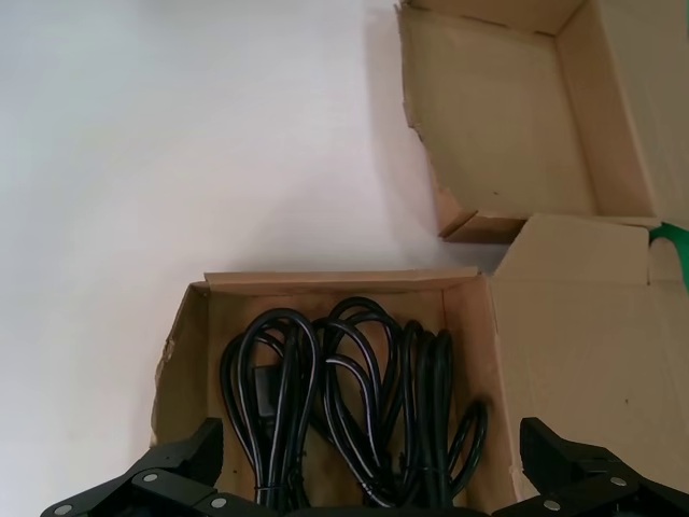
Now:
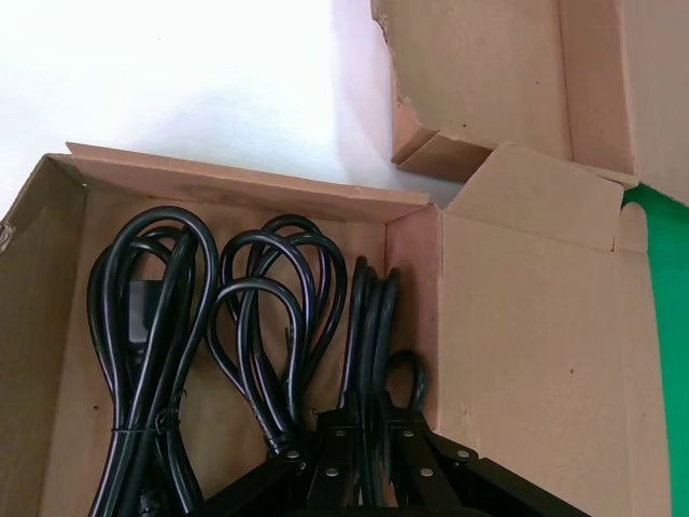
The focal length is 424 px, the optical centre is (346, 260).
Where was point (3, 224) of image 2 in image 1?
[168, 340]
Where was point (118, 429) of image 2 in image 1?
[260, 487]
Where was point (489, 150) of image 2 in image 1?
[522, 220]
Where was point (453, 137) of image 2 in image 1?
[490, 215]
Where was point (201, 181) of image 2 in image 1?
[298, 284]
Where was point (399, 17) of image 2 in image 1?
[427, 113]
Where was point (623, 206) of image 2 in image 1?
[651, 243]
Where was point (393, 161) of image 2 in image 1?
[439, 235]
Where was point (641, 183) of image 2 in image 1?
[663, 223]
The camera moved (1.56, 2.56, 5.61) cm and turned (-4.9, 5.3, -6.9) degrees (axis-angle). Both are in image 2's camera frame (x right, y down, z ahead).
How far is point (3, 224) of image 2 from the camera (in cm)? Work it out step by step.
Match in image 1: (168, 340)
Lens distortion: small
Corrected for the turn = (168, 340) rotated by (4.9, -5.3, 6.9) degrees = (116, 281)
Parallax in x = 116 - 3 = 113 px
Pixels from centre = 116 - 346 = -230 px
Depth = (focal length * move right - pixels from centre * move ahead) / parallax = (424 * 1.56 - (-230) * 5.61) / 113 = (661.44 - (-1290.3)) / 113 = 1951.74 / 113 = 17.3 cm
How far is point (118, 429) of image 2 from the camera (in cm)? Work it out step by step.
Match in image 1: (260, 487)
Lens distortion: small
Corrected for the turn = (260, 487) rotated by (4.9, -5.3, 6.9) degrees = (198, 434)
Parallax in x = 198 - 118 = 80 px
Pixels from centre = 198 - 346 = -148 px
Depth = (focal length * move right - pixels from centre * move ahead) / parallax = (424 * 1.56 - (-148) * 5.61) / 80 = (661.44 - (-830.28)) / 80 = 1491.72 / 80 = 18.6 cm
